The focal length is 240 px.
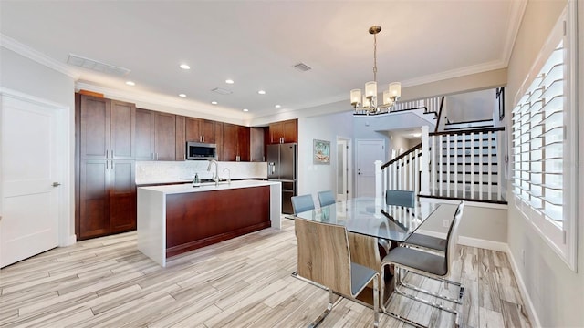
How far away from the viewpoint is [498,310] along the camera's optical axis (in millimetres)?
2004

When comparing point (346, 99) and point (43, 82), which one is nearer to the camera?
point (43, 82)

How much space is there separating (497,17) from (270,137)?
4.81 metres

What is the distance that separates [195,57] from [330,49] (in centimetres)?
172

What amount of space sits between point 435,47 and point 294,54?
1657mm

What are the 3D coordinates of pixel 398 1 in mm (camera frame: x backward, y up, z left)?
(-2018, 1377, -899)

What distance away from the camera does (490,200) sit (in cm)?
337

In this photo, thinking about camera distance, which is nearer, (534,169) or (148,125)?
(534,169)

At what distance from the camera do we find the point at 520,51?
226 cm

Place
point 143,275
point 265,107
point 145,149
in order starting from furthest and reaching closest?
point 265,107 > point 145,149 > point 143,275

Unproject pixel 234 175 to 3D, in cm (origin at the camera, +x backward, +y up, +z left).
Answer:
(-655, -31, 157)

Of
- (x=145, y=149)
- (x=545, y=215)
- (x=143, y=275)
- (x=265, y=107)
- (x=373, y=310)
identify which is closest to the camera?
(x=545, y=215)

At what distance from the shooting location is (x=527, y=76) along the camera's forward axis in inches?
72.4

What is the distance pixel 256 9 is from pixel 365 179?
6.66 metres

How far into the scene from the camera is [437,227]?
348cm

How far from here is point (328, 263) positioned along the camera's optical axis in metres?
1.65

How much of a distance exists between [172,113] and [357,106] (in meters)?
4.17

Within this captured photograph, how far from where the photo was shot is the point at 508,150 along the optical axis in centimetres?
276

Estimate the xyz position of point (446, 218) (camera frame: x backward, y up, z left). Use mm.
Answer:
(-3393, -772, -2199)

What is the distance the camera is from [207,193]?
3.54 meters

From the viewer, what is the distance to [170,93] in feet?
15.1

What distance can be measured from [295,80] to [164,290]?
130 inches

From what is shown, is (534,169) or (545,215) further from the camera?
(534,169)
